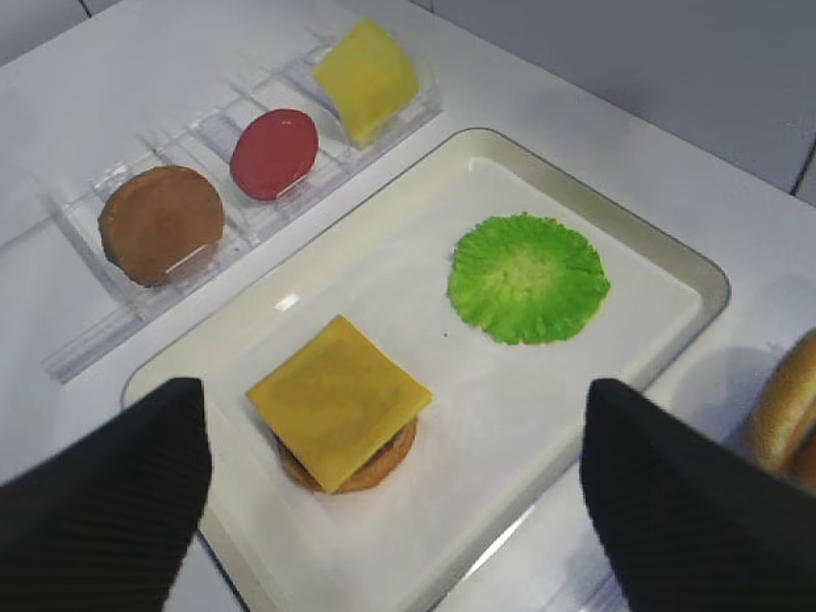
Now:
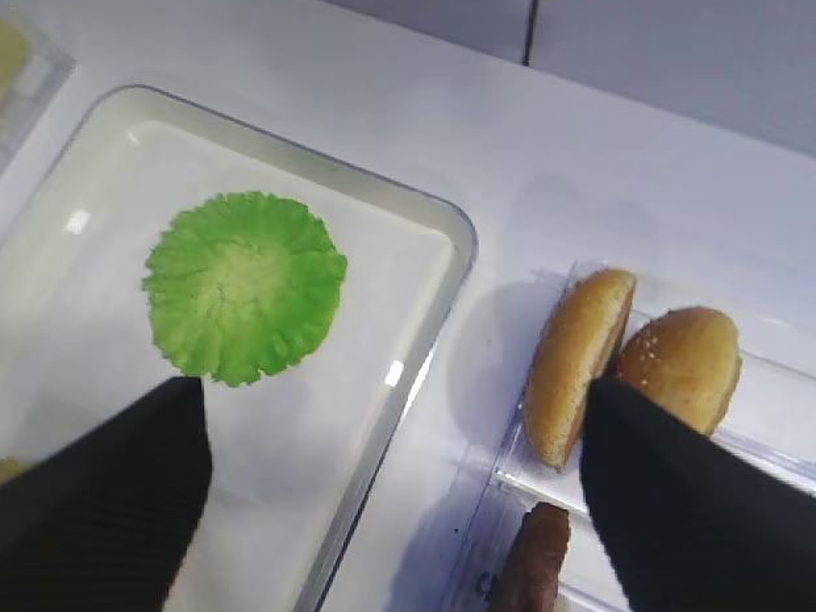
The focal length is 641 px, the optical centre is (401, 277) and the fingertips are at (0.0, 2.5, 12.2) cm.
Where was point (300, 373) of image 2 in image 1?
[551, 351]
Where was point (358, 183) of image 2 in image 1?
[636, 233]
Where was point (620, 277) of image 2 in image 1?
out of view
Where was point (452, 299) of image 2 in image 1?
[694, 337]
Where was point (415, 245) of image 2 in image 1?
[668, 292]
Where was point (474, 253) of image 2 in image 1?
[725, 304]
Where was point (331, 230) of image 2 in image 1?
[602, 261]
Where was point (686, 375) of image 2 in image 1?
out of view
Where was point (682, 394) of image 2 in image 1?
out of view
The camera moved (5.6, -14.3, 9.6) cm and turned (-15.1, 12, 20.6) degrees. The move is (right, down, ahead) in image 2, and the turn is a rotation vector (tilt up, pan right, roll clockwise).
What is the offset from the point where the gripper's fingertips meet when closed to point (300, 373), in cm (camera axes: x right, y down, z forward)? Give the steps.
Match in image 1: (551, 351)
Lens distortion: small
With the camera's turn undone = (551, 351) rotated by (15.1, -12, -20.6) degrees = (403, 151)
Parallax in y = 151 - 373 = -222 px
Pixels from centre = 151 - 277 = -126 px
Depth = (focal length × move down - pixels from centre × move ahead) / parallax = (641 × (-14.3) - (-126) × 9.6) / (-222) = (-9166.3 - (-1209.6)) / (-222) = -7956.7 / (-222) = 35.8 cm
Right of the camera = (x - centre x) × depth / focal length = (300 - 401) × 35.8 / 641 = -5.6 cm
Down from the camera = (y - centre y) × depth / focal length = (373 - 277) × 35.8 / 641 = 5.4 cm
Offset = (right, down, depth) - fingertips = (-5.6, 5.4, 35.8) - (0.0, 2.5, 12.2) = (-5.6, 2.9, 23.6) cm
Is that point where the fingertips would close? no
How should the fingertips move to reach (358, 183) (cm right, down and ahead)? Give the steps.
Match in image 1: (636, 233)
Lens distortion: small
With the camera's turn undone = (636, 233) rotated by (15.1, -12, -20.6) degrees = (444, 6)
Parallax in y = 6 - 183 = -177 px
Pixels from centre = 6 - 277 = -271 px
Depth = (focal length × move down - pixels from centre × move ahead) / parallax = (641 × (-14.3) - (-271) × 9.6) / (-177) = (-9166.3 - (-2601.6)) / (-177) = -6564.7 / (-177) = 37.1 cm
Right of the camera = (x - centre x) × depth / focal length = (358 - 401) × 37.1 / 641 = -2.5 cm
Down from the camera = (y - centre y) × depth / focal length = (183 - 277) × 37.1 / 641 = -5.4 cm
Offset = (right, down, depth) - fingertips = (-2.5, -5.4, 37.1) - (0.0, 2.5, 12.2) = (-2.5, -7.9, 24.9) cm
Is that point where the fingertips would close? no
